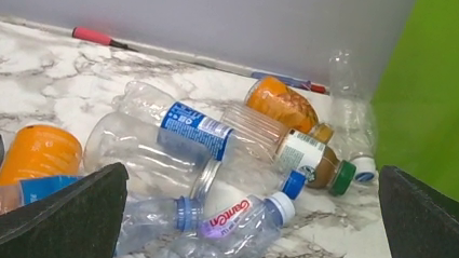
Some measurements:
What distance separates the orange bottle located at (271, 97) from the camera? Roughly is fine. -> 53 cm
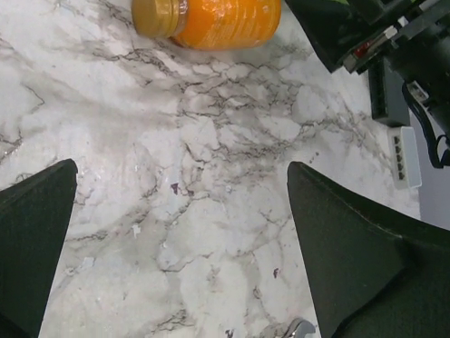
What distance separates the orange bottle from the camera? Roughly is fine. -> 26 cm
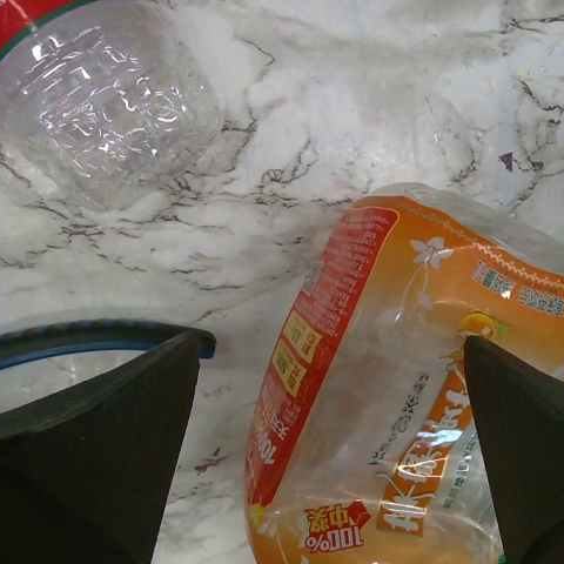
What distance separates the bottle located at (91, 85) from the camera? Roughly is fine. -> 12 cm
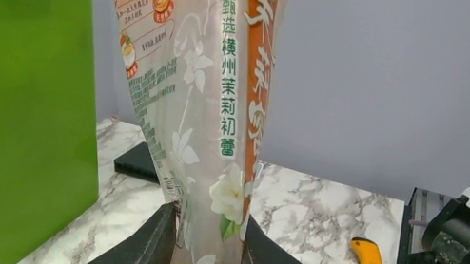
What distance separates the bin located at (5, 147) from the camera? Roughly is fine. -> 43 cm
